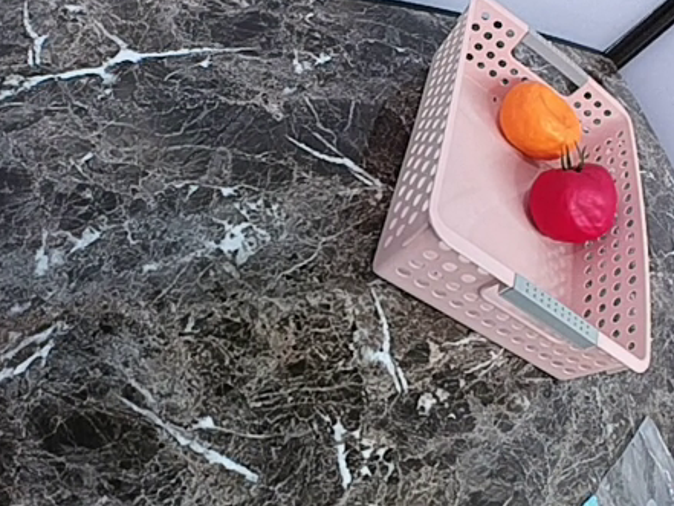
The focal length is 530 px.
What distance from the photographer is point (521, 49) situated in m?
0.503

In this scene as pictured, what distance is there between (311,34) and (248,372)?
29.6 centimetres

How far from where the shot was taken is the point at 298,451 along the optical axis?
11.05 inches

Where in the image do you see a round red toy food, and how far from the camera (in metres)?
[572, 202], 0.398 metres

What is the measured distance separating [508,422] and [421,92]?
0.953 feet

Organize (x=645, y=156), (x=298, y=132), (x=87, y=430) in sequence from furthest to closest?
(x=645, y=156) → (x=298, y=132) → (x=87, y=430)

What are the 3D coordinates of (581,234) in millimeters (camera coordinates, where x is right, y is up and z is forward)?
(205, 17, 408)

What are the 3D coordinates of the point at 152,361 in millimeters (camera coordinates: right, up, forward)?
(-99, -58, 265)

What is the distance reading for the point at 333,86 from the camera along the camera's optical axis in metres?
0.413

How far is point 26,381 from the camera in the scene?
0.230 meters

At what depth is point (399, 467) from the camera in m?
0.303

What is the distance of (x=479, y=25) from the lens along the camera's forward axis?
453mm

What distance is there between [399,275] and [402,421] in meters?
0.093

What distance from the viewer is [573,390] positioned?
396 millimetres

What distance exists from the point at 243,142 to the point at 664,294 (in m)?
0.491

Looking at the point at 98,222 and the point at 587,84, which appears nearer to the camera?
the point at 98,222

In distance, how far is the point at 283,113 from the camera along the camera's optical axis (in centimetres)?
37.7

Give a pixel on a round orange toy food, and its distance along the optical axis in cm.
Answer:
[538, 120], 43.8 cm

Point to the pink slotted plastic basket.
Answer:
(425, 178)

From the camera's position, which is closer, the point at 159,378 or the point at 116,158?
the point at 159,378
